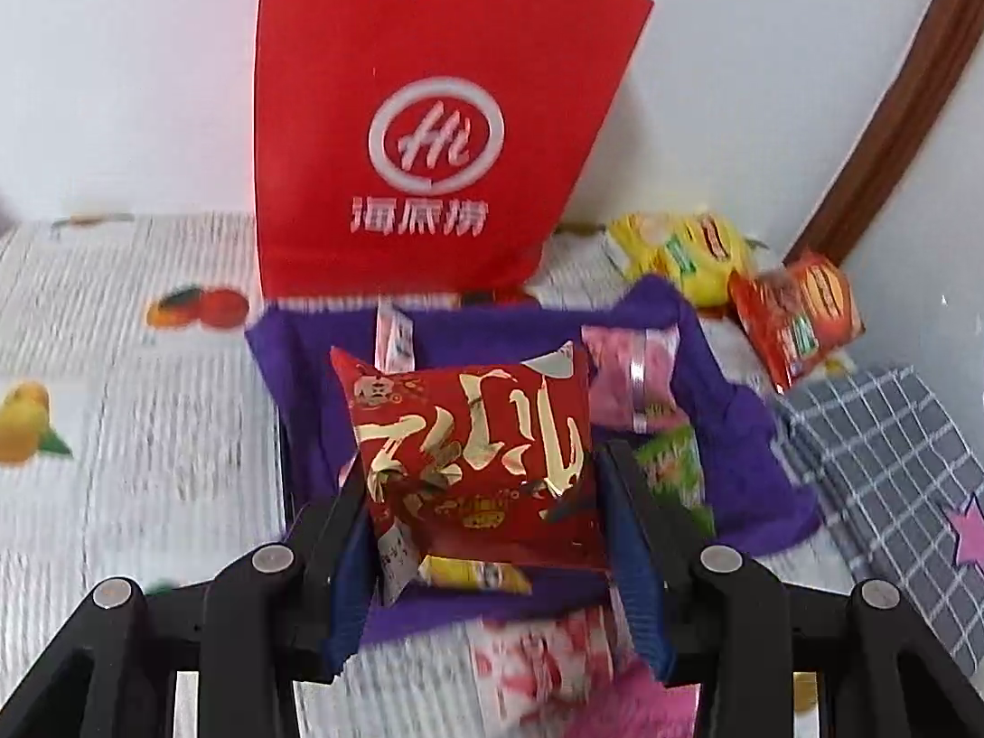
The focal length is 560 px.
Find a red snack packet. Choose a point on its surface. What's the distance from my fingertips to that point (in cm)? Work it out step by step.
Where the fingertips would meet: at (493, 457), depth ≈ 13.1 cm
Red snack packet: at (476, 457), depth ≈ 9.6 cm
Ahead = object depth - fingertip depth = 9.6 - 13.1 = -3.5 cm
Right of the fingertips ≈ -0.3 cm
Down from the fingertips ≈ -0.9 cm
Straight-line distance = √(ahead² + right² + down²) = √((-3.5)² + (-0.3)² + (-0.9)²) = 3.6 cm
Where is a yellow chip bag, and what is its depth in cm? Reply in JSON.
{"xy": [697, 253], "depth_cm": 51.4}
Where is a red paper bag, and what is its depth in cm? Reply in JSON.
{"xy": [436, 82], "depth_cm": 29.9}
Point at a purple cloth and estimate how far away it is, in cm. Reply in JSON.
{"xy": [763, 514], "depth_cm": 33.5}
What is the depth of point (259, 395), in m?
0.34
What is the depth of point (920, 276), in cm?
55.9
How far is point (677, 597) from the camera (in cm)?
7.0
